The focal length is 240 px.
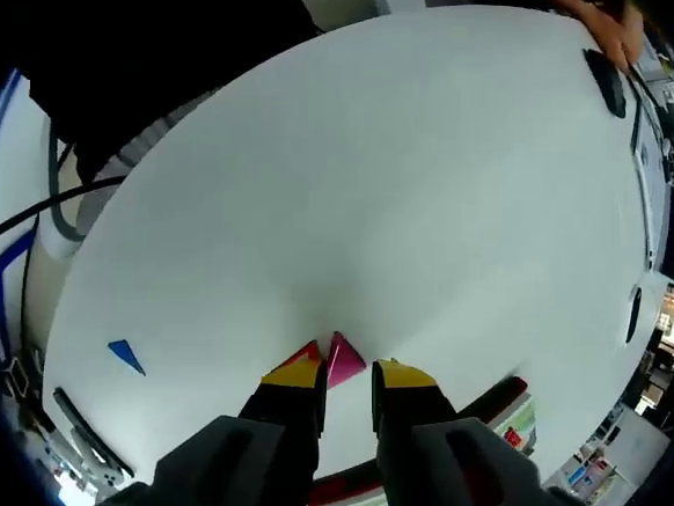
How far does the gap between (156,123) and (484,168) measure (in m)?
0.261

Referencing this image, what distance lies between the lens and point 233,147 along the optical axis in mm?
104

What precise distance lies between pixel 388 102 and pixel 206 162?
96 millimetres

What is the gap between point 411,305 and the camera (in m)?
0.122

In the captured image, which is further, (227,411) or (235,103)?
(227,411)

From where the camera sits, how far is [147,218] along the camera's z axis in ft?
0.344

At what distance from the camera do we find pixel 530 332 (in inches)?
5.28

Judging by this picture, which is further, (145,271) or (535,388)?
(535,388)

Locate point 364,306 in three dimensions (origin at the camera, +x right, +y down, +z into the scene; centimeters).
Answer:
(1.4, 2.7, 12.0)

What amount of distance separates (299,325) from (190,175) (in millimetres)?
95

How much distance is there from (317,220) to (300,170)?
0.081ft

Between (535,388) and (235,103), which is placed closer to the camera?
(235,103)

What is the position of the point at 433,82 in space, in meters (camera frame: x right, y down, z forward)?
(0.052, -0.094, 0.103)

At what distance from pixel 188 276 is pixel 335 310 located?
80 millimetres

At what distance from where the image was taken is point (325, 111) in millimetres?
104

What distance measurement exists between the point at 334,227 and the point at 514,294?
12.4 cm

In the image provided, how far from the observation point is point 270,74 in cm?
9.8

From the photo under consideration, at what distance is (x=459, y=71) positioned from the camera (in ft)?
0.335

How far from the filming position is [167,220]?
4.18 inches

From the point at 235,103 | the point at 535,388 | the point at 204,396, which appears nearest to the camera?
the point at 235,103

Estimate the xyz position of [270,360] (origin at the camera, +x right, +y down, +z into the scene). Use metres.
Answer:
(-0.037, 0.059, 0.122)

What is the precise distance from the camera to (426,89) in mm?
104

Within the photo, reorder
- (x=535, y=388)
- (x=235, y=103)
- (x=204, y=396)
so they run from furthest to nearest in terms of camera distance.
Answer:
(x=535, y=388) → (x=204, y=396) → (x=235, y=103)
